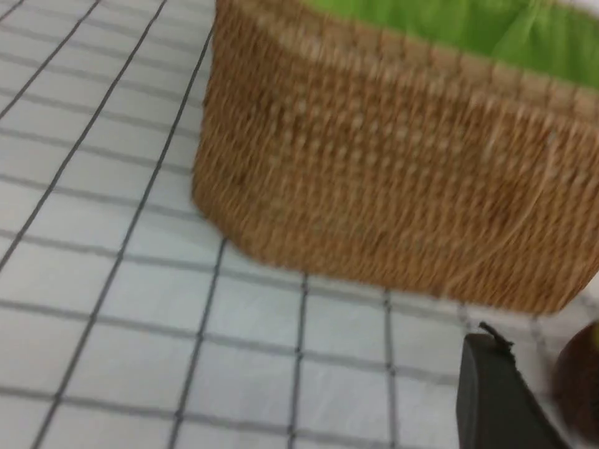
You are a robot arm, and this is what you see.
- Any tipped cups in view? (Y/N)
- N.
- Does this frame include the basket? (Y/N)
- Y.
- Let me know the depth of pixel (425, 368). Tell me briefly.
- Relative to the camera, pixel (425, 368) sits at a depth of 28 cm.
